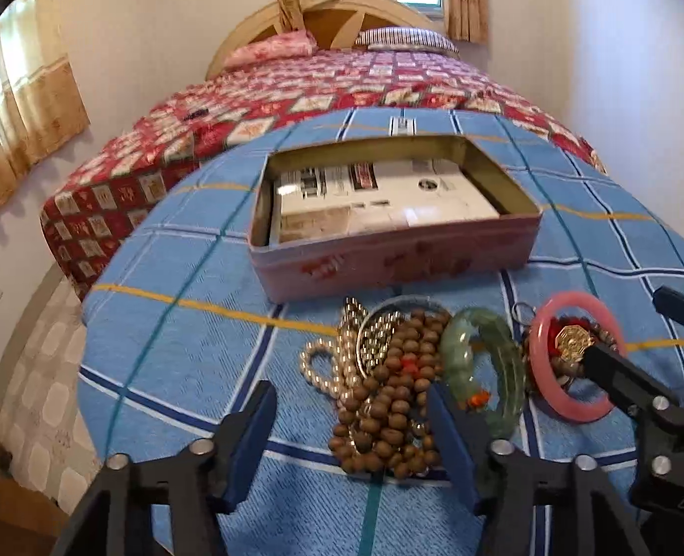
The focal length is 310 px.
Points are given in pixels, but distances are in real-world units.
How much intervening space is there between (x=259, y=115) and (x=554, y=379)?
2.106ft

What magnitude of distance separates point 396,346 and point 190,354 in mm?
125

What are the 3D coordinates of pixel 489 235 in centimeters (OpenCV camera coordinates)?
(9.5, -2.9, 17.9)

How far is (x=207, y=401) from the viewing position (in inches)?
5.78

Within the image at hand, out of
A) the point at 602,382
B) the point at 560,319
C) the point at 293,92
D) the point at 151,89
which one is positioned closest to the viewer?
the point at 602,382

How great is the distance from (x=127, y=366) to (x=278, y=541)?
14.4 cm

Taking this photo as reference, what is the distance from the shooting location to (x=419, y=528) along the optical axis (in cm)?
9.4

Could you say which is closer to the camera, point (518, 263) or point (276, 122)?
point (518, 263)

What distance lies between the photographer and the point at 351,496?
0.362ft

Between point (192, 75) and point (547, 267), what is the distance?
2.87 meters

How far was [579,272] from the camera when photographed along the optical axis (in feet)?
0.62

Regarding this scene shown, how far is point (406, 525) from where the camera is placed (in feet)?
0.32

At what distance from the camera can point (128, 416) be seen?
0.14 meters

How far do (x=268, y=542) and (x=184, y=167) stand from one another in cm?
66.3

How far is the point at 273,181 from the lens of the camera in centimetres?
28.8

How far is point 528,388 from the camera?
137 mm

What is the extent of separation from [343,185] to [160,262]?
0.19 m

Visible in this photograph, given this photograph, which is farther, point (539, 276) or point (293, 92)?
point (293, 92)

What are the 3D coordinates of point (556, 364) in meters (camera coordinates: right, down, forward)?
(0.116, 0.044, 0.130)

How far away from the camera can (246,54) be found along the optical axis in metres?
1.53

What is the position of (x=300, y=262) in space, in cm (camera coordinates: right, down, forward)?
(-2.5, -1.0, 18.0)

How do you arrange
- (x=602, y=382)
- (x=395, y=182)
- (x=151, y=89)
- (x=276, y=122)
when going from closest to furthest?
1. (x=602, y=382)
2. (x=395, y=182)
3. (x=276, y=122)
4. (x=151, y=89)

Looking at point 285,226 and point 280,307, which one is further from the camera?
point 285,226
